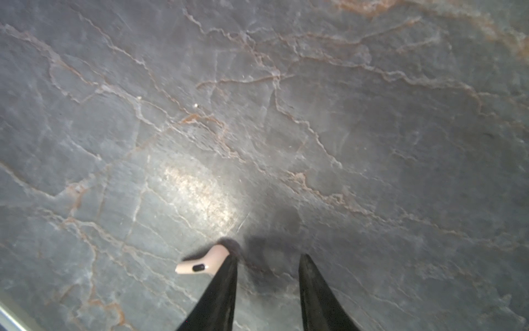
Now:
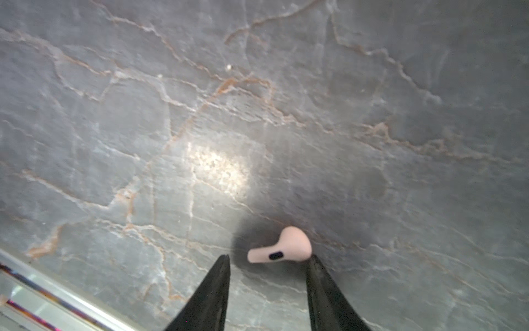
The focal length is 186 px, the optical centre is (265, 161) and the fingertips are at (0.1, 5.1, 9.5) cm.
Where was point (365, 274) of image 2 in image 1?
[276, 301]
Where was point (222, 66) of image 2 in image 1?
[190, 103]
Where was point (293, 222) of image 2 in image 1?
[223, 242]
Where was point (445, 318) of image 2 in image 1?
out of view
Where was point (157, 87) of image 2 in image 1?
[134, 105]
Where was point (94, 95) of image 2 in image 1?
[76, 97]
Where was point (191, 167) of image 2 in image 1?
[146, 176]
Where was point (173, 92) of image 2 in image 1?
[147, 112]
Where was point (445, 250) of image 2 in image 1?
[340, 286]
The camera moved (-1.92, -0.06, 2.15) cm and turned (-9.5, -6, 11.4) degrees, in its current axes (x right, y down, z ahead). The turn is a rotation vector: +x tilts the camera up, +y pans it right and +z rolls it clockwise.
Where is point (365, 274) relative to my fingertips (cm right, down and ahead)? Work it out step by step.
Match in image 1: (276, 301)
Lens distortion: small
Corrected for the turn = (276, 301) rotated by (9.5, 6, -11.4) degrees = (316, 254)
Shift in x = 316 - 365 = -49 px
Pixels from centre = 316 - 265 = 51 px
Depth = (focal length × move right - pixels from centre × move ahead) / shift = (186 × (-1.92) - 51 × 2.15) / (-49) = (-357.12 - 109.65) / (-49) = -466.77 / (-49) = 9.5 cm
Right of the camera ≈ 5.1 cm
Down from the camera ≈ 5.5 cm
Offset = (right, down, depth) - fingertips = (5.1, 5.5, 9.5) - (0.1, 5.1, 9.5) = (5.0, 0.4, 0.0) cm
Would closing now pinch that exact spot? no
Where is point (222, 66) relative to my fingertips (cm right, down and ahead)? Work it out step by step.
Match in image 1: (190, 103)
Lens distortion: small
Corrected for the turn = (190, 103) rotated by (9.5, 6, -11.4) degrees = (195, 85)
Shift in x = 195 - 222 = -27 px
Pixels from centre = 195 - 265 = -70 px
Depth = (focal length × move right - pixels from centre × move ahead) / shift = (186 × (-1.92) - (-70) × 2.15) / (-27) = (-357.12 - (-150.5)) / (-27) = -206.62 / (-27) = 7.7 cm
Right of the camera ≈ -1.8 cm
Down from the camera ≈ -3.7 cm
Offset = (right, down, depth) - fingertips = (-1.8, -3.7, 7.7) - (0.1, 5.1, 9.5) = (-1.9, -8.8, -1.8) cm
Would closing now pinch that exact spot? no
